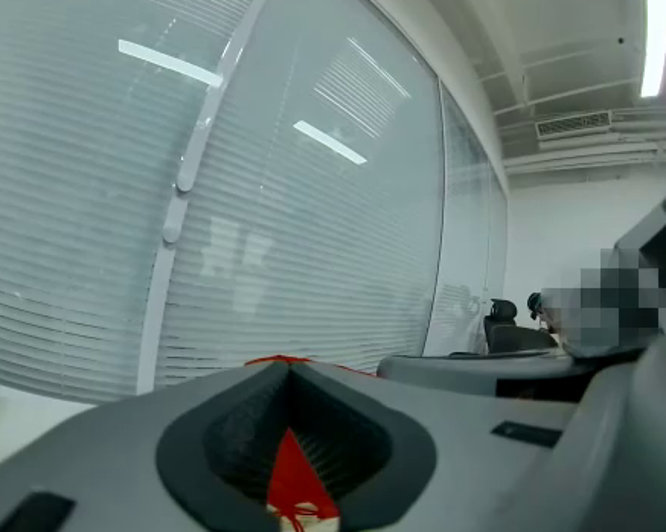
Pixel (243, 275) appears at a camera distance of 43.9 cm.
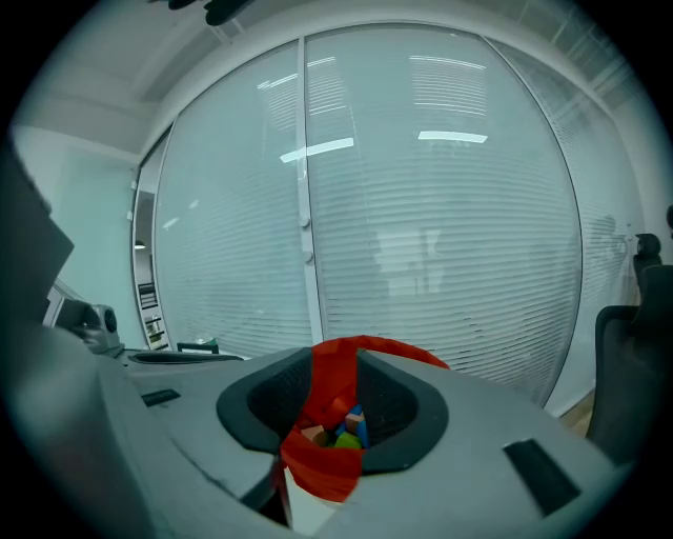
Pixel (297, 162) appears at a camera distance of 41.0 cm.
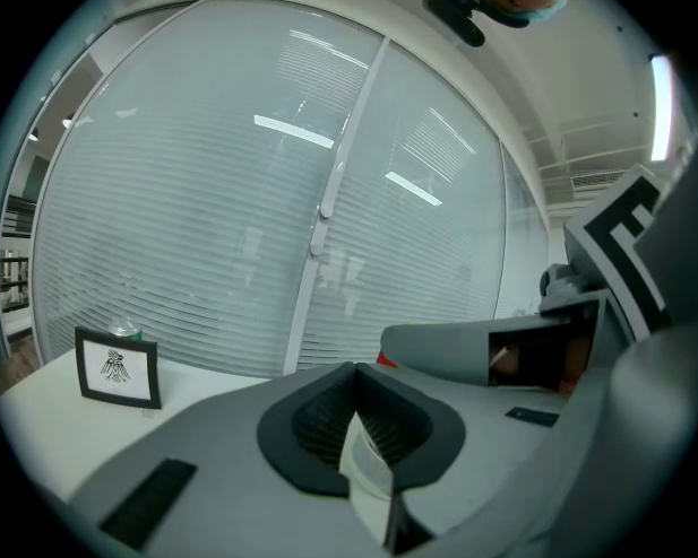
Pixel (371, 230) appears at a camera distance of 46.1 cm.
